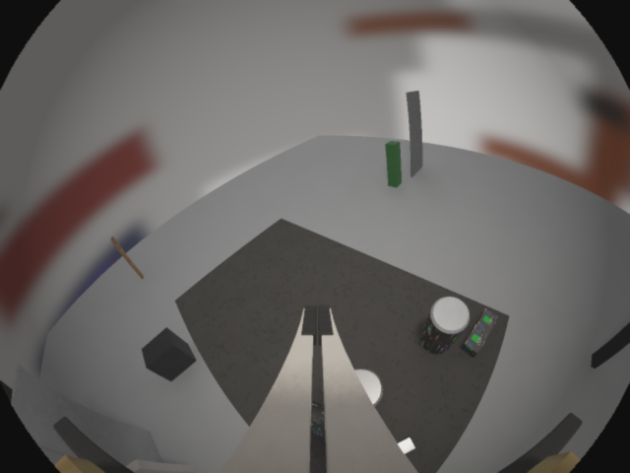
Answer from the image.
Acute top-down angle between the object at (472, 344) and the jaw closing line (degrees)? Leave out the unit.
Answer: 35
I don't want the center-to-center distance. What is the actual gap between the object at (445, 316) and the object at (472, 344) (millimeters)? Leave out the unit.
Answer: 20
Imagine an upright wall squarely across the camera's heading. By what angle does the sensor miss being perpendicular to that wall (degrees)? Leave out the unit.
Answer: 52
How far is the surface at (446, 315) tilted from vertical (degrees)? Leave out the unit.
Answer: 90
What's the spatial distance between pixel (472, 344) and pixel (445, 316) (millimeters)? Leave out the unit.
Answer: 118
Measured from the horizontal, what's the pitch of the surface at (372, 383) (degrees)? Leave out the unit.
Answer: 0
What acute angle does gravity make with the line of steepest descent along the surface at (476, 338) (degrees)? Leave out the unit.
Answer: 89
